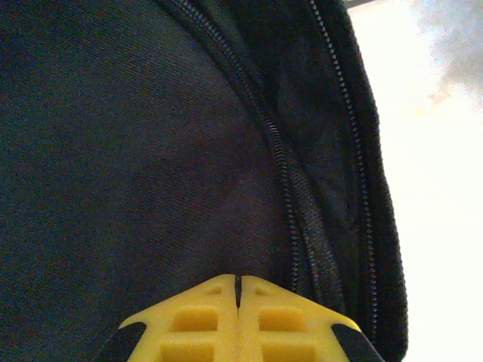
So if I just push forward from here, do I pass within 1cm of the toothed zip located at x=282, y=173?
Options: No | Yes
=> No
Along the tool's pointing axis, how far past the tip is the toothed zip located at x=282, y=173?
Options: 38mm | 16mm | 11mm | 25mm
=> 38mm
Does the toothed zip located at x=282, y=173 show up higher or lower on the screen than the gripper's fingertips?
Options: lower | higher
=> higher
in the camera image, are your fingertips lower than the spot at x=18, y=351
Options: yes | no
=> no
